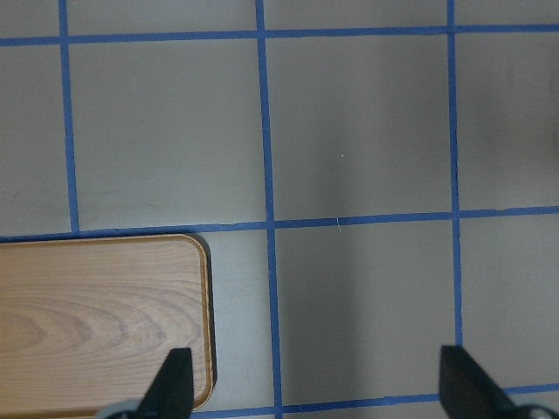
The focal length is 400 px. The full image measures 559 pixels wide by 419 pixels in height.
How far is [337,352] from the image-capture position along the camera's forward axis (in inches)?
20.56

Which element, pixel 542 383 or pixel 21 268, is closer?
pixel 21 268

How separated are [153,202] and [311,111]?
23.0 cm

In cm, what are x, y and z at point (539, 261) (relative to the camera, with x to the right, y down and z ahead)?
(34.0, 6.6, 53.4)

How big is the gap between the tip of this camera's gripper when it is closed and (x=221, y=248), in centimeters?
36.2

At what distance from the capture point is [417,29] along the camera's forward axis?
517mm

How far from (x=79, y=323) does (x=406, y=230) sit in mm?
427

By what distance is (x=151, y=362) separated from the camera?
507mm

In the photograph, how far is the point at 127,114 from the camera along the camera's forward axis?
50.1cm

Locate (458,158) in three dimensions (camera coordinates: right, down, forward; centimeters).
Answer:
(22.9, -6.8, 52.4)

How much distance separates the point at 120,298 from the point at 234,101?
28.3cm

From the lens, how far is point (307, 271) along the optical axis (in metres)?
0.518

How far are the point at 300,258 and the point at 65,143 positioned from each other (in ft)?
1.061

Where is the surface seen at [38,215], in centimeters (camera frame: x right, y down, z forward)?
(-29.9, 0.5, 49.8)

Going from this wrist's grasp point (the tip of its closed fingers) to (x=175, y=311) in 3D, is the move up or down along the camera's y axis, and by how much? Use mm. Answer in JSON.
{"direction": "down", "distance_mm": 68}

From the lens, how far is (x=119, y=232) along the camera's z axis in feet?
1.655

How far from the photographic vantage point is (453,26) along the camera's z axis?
1.705 feet

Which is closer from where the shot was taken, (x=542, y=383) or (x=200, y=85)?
(x=200, y=85)

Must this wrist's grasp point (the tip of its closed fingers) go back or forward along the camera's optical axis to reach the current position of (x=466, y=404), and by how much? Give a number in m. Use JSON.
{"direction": "back", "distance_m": 0.035}

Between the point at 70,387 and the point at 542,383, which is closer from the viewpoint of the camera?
the point at 70,387

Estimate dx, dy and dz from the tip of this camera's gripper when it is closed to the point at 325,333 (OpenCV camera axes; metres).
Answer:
(0.044, 0.100, 0.361)

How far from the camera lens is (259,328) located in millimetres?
516

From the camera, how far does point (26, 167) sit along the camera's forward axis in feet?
1.628

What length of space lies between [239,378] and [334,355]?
0.410 ft

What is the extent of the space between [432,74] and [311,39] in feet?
0.531
